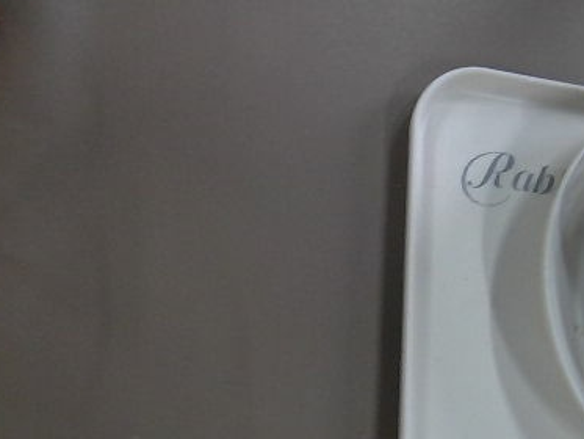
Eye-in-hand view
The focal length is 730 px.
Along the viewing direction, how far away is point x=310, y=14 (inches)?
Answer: Maybe 16.0 inches.
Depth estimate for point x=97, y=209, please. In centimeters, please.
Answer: 36.8 centimeters, roughly.
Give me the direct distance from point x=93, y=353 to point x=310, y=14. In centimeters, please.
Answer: About 21.3 centimeters apart.
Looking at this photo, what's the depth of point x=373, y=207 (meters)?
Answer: I'd say 0.379 meters.
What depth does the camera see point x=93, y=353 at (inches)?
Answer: 13.9 inches.
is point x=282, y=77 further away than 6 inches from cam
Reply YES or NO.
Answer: YES
